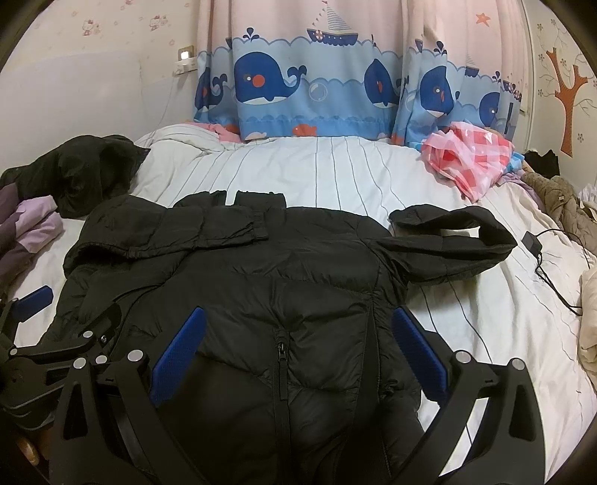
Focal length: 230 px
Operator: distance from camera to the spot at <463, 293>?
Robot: 27.8 centimeters.
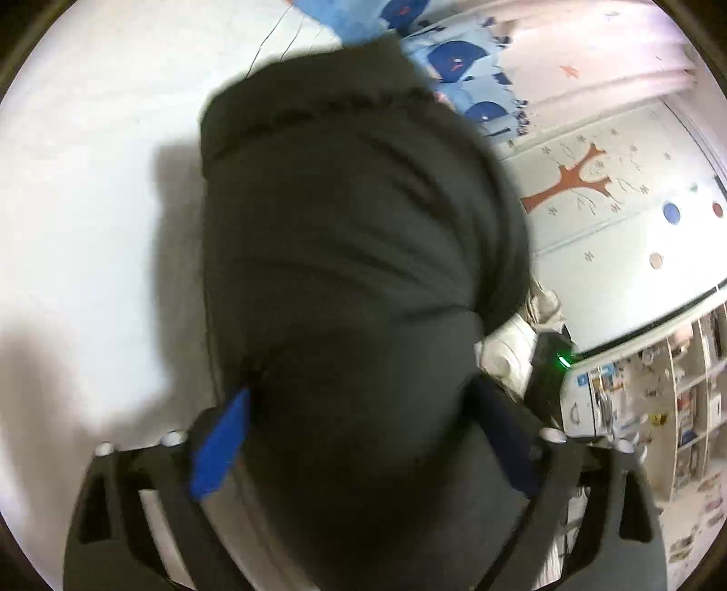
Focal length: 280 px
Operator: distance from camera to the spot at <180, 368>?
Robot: 11.9 centimeters.
